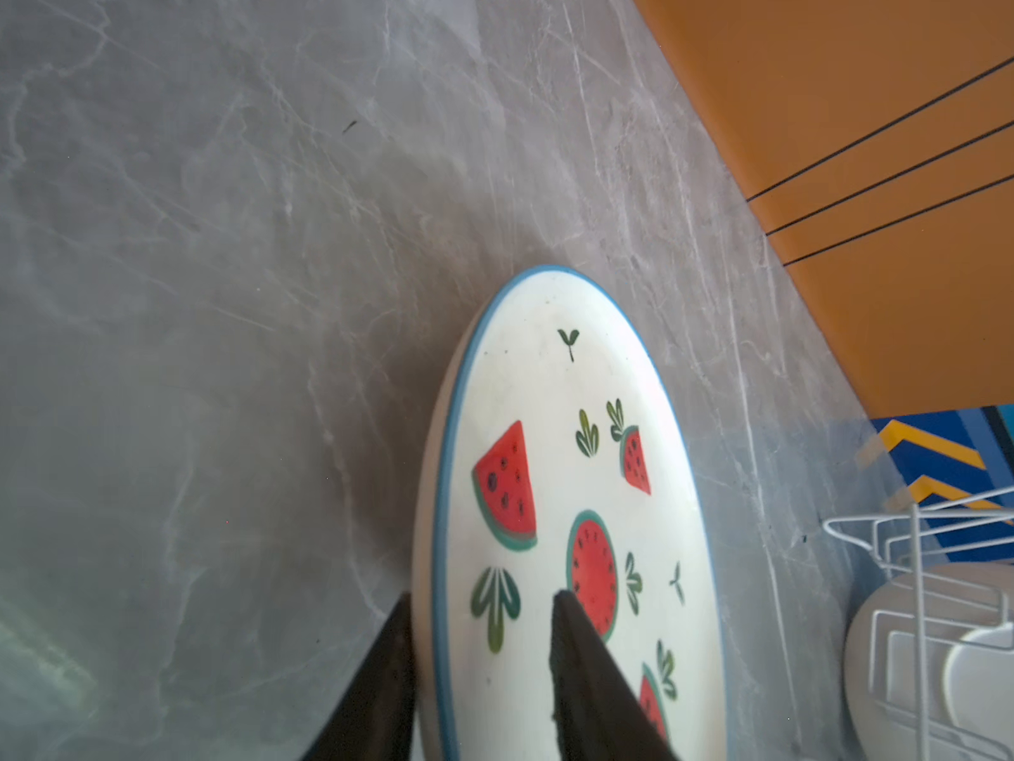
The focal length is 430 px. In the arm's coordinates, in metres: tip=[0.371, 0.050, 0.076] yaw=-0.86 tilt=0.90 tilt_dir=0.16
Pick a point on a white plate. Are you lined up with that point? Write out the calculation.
White plate: at (995, 685)
Where the gripper would land if lowered vertically: (450, 606)
Gap right in the image ~ 0.361 m
Gap up in the image ~ -0.079 m
Image right, in the arm's axes = (cos(yaw), sin(yaw)) = (cos(-0.86), sin(-0.86)) = (0.652, -0.758)
Image up, in the arm's axes = (-sin(yaw), cos(yaw)) = (0.758, 0.652)
Move = gap right * image right + gap up * image up = 0.361 * (0.652, -0.758) + (-0.079) * (0.758, 0.652) = (0.175, -0.325) m
Target = tip + move = (0.371, 0.050) + (0.175, -0.325) = (0.546, -0.275) m
Length of the move = sqrt(0.175**2 + (-0.325)**2) = 0.369 m
Lined up (within 0.02 m)? 0.369 >= 0.02, so no
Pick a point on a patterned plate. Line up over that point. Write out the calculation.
Patterned plate: at (556, 482)
Where the gripper would land if lowered vertically: (450, 606)
Gap right in the image ~ 0.056 m
Gap up in the image ~ 0.030 m
Image right, in the arm's axes = (cos(yaw), sin(yaw)) = (cos(-0.86), sin(-0.86)) = (0.652, -0.758)
Image up, in the arm's axes = (-sin(yaw), cos(yaw)) = (0.758, 0.652)
Move = gap right * image right + gap up * image up = 0.056 * (0.652, -0.758) + 0.030 * (0.758, 0.652) = (0.059, -0.023) m
Target = tip + move = (0.371, 0.050) + (0.059, -0.023) = (0.430, 0.027) m
Length of the move = sqrt(0.059**2 + (-0.023)**2) = 0.063 m
Already lined up (within 0.02 m)? 0.063 >= 0.02, so no
